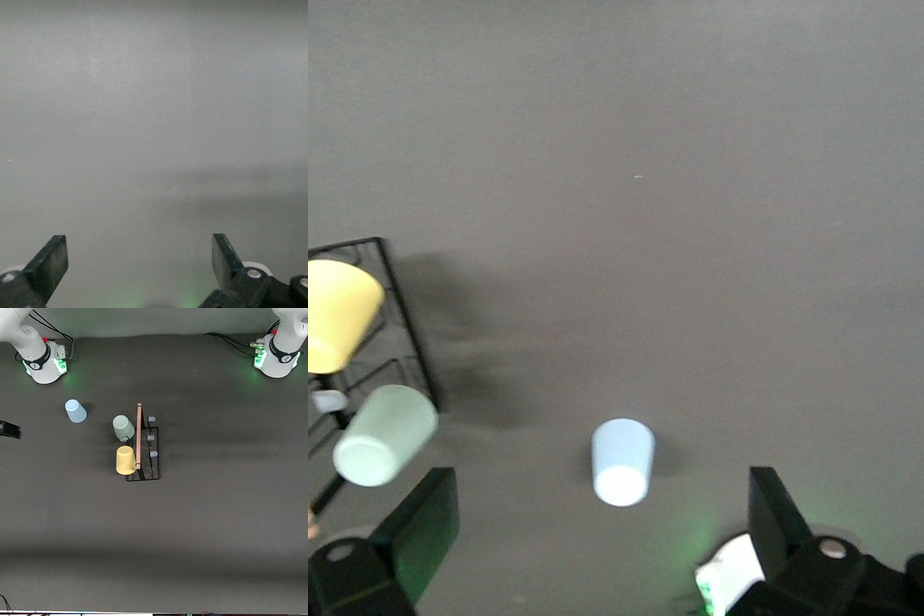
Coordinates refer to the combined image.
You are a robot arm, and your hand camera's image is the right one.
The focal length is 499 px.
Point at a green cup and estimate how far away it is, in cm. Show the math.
Location: (382, 438)
Edges: (353, 483), (417, 390)
Span in the image = √((417 - 353)² + (483 - 390)²) = 113 px
Real span ≈ 10.8 cm
Distance from the camera = focal length · real span / span in the image = 499 · 10.8 / 113 = 47.7 cm
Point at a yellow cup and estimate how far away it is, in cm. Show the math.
Location: (326, 315)
Edges: (310, 372), (346, 263)
Span in the image = √((346 - 310)² + (372 - 263)²) = 115 px
Real span ≈ 10.2 cm
Distance from the camera = focal length · real span / span in the image = 499 · 10.2 / 115 = 44.3 cm
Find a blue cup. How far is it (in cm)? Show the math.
Location: (623, 462)
Edges: (623, 418), (623, 506)
Span in the image = 506 - 418 = 88 px
Real span ≈ 10.5 cm
Distance from the camera = focal length · real span / span in the image = 499 · 10.5 / 88 = 59.5 cm
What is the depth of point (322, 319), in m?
0.422
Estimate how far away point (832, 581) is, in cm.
9.4
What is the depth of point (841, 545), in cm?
10.3
